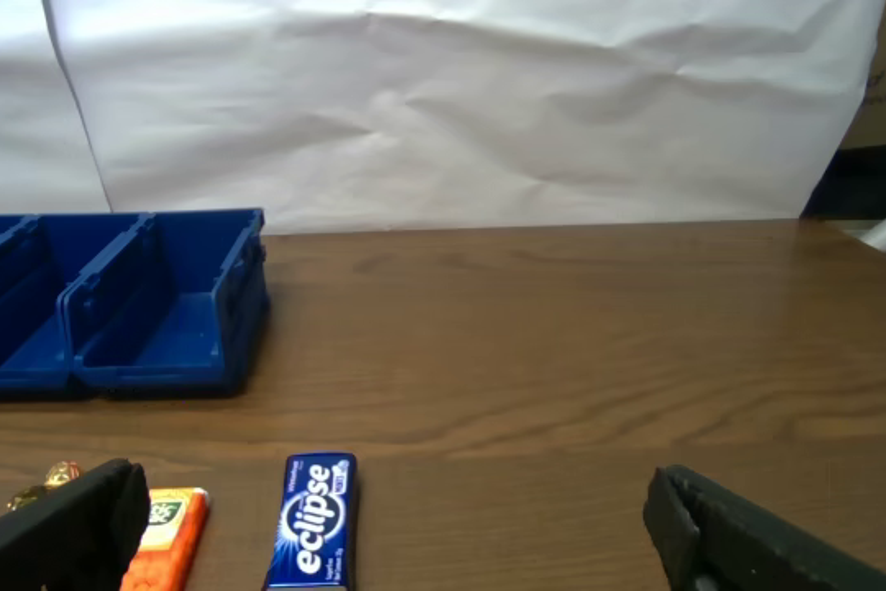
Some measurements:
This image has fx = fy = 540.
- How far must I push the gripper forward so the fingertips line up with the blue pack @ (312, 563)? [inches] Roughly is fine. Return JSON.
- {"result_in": 3}
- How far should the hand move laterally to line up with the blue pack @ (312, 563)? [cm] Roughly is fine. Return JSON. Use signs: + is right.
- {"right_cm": -4}
